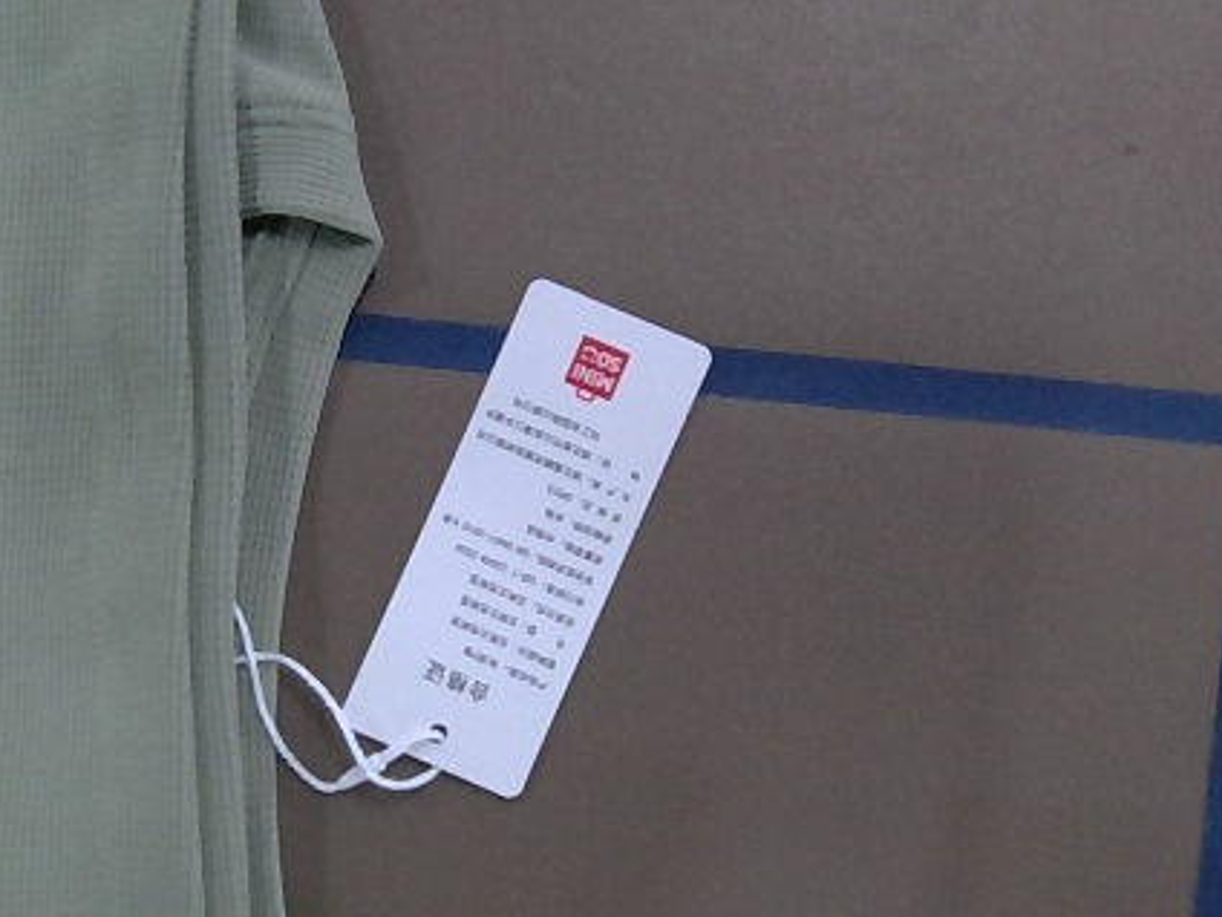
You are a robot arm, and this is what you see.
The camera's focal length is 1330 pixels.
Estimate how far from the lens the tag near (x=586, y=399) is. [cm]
27.0 centimetres.
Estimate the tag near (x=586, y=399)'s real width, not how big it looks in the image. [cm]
4.0 centimetres.
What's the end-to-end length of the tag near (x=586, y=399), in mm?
98 millimetres.
